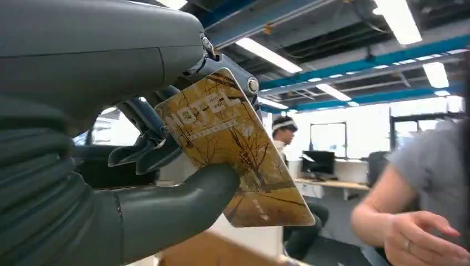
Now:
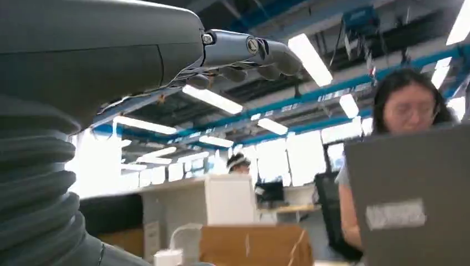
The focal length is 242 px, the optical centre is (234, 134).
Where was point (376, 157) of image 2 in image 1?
out of view
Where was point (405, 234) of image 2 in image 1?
out of view
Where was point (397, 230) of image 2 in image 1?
out of view
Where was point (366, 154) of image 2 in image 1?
out of view
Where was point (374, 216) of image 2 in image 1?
out of view
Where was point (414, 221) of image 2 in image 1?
out of view
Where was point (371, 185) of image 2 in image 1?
out of view
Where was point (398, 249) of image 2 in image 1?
out of view
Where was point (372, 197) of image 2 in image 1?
out of view
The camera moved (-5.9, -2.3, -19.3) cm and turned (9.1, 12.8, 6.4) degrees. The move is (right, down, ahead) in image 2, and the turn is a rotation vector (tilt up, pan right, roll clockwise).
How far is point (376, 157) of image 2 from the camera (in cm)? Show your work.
In image 1: out of view, so can't triangulate
Estimated depth ≈ 33.4 cm
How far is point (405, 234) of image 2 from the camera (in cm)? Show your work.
In image 1: out of view, so can't triangulate
Estimated depth ≈ 32.0 cm
